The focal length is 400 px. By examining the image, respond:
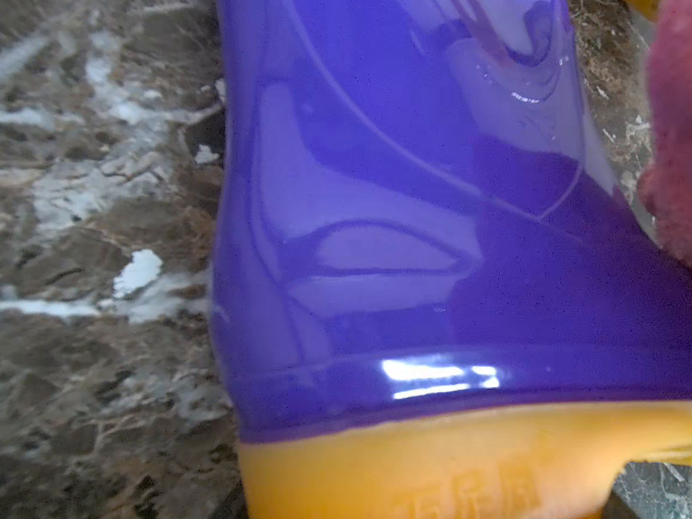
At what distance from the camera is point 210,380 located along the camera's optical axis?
10.9 centimetres

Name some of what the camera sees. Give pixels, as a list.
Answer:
- yellow heel block [407, 508]

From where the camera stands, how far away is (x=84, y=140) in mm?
114

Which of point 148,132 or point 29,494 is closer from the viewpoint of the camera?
point 29,494

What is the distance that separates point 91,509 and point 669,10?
152mm

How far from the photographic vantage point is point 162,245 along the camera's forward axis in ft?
0.374

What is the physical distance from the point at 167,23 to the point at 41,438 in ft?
0.350

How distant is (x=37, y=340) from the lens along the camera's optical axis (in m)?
0.101

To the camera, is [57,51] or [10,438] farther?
[57,51]

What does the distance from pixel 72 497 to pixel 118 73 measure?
98 millimetres

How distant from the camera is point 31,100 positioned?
113mm

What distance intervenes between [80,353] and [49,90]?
0.062 m

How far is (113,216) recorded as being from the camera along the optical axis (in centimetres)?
11.2

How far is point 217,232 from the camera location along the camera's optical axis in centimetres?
11.4

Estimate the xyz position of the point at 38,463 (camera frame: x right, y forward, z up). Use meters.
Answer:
(-0.063, 0.095, -0.040)

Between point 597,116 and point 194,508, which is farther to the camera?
point 597,116

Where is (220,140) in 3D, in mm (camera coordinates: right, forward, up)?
(-35, 126, 32)

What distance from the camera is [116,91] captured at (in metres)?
0.120
